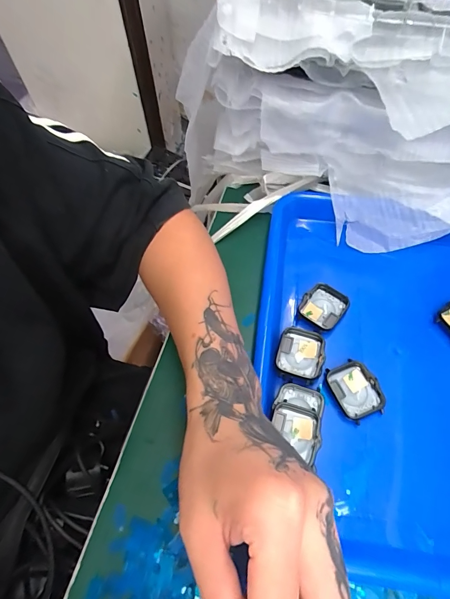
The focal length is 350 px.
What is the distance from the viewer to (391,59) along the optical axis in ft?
0.919

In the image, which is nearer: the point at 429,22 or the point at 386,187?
the point at 429,22

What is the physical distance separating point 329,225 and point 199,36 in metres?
0.225

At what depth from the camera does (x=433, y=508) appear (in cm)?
25.8

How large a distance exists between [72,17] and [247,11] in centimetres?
111.9

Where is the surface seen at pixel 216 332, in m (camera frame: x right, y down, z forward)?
(-0.006, 0.023, 0.243)

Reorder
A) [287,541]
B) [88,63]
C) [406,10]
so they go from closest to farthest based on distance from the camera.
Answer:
[287,541] → [406,10] → [88,63]

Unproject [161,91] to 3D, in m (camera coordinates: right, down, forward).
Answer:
(-0.254, -0.831, 1.394)

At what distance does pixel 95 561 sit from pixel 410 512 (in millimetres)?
230

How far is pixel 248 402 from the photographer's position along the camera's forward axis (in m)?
0.213

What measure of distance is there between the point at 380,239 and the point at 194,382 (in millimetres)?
259

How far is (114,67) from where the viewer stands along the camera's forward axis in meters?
1.165

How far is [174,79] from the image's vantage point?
1348 mm

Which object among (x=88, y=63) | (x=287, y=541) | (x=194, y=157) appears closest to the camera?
(x=287, y=541)

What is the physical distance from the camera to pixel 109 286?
385 millimetres

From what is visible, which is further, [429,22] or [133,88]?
[133,88]

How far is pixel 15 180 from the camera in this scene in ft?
0.826

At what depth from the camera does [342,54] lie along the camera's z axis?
0.951 ft

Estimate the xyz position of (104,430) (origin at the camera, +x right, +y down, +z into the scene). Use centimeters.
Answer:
(-15.1, 16.4, 43.6)

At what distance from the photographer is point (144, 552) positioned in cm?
24.9

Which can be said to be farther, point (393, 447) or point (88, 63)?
point (88, 63)

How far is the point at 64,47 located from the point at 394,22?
1.222 m

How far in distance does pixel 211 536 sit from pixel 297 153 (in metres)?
0.348
